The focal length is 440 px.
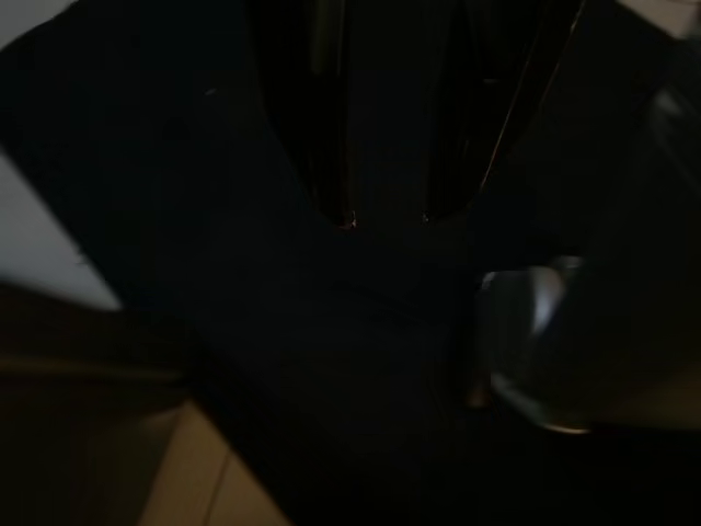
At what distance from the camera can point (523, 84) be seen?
0.211 feet

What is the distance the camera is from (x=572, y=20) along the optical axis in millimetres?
59

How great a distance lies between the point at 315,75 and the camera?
0.065m

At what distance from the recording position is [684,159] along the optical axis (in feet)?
0.343
